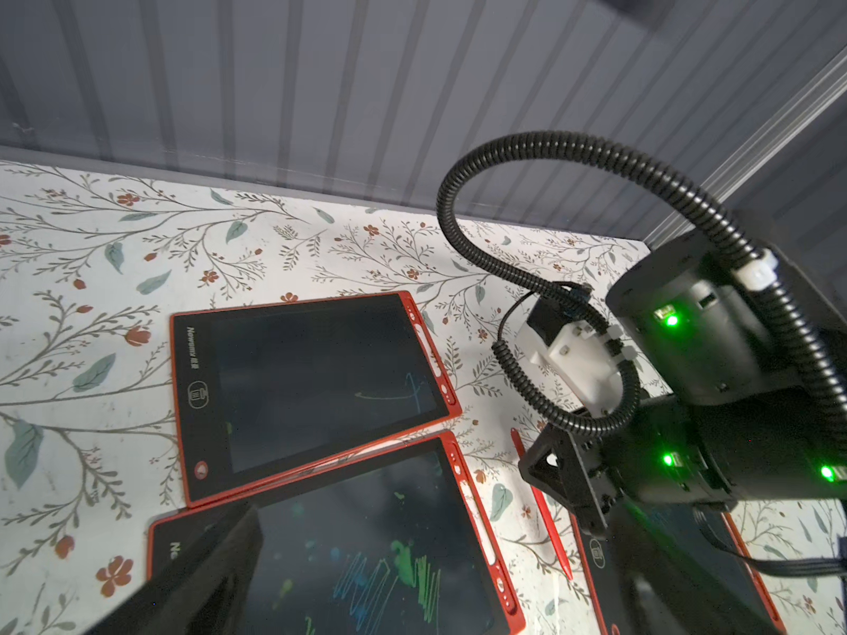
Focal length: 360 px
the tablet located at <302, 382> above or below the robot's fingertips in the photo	above
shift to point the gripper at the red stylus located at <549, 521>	0.103 meters right / 0.200 meters down
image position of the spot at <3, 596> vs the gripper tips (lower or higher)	lower
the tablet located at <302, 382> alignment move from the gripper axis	0.108 meters left / 0.094 meters down
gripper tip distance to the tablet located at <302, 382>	0.231 meters
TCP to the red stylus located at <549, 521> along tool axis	0.138 meters
